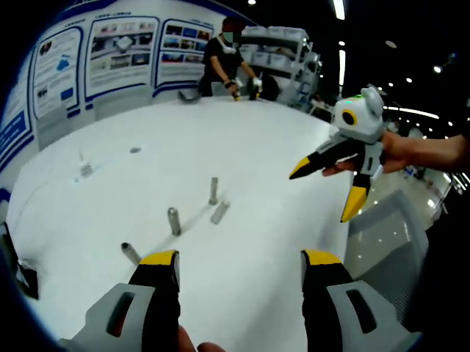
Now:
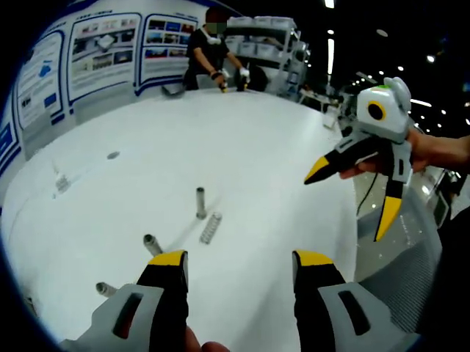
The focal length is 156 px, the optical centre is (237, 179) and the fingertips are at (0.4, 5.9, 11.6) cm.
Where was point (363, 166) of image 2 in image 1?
[341, 165]
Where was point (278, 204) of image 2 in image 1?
[280, 199]
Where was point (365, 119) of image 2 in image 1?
[341, 125]
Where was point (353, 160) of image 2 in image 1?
[333, 161]
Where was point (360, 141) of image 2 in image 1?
[338, 143]
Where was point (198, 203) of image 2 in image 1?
[211, 191]
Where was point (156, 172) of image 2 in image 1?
[174, 166]
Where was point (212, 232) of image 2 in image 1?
[220, 216]
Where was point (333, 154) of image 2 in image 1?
[315, 155]
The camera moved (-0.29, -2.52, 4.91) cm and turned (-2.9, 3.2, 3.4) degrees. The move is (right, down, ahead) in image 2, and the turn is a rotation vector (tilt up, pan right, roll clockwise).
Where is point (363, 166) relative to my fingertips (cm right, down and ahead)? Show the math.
Same point in image 1: (341, 165)
Lens distortion: too large to triangulate
Depth ≈ 17.3 cm
Right of the camera ≈ 18.5 cm
Down from the camera ≈ -1.9 cm
From the fingertips = (right, down, depth) − fingertips = (18.5, -1.9, 17.3) − (0.4, 5.9, 11.6) = (18.1, -7.8, 5.7) cm
Is that point where the fingertips would close? no
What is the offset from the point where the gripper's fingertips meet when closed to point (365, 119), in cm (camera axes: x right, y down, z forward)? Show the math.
Same point in image 1: (341, 125)
Lens distortion: too large to triangulate
Depth ≈ 14.2 cm
Right of the camera ≈ 16.8 cm
Down from the camera ≈ -7.9 cm
From the fingertips = (right, down, depth) − fingertips = (16.8, -7.9, 14.2) − (0.4, 5.9, 11.6) = (16.4, -13.8, 2.6) cm
Is that point where the fingertips would close? no
